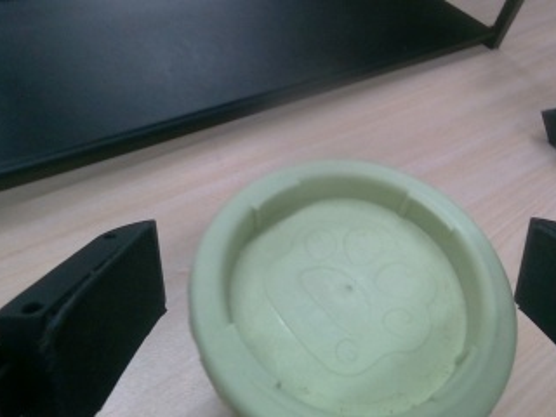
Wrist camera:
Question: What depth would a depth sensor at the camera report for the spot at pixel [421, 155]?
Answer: I'd say 22.8 centimeters.

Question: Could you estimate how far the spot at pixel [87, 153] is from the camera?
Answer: Roughly 20.3 centimeters from the viewpoint.

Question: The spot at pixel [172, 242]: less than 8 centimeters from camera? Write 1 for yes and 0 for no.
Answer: 0

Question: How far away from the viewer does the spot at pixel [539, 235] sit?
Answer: Somewhere near 7.9 centimeters.

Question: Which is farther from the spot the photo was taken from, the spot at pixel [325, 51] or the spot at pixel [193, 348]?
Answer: The farther one is the spot at pixel [325, 51].

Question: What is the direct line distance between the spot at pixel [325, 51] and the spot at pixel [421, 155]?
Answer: ~11.0 centimeters

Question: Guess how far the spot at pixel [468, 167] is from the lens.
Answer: Its depth is about 22.4 centimeters.

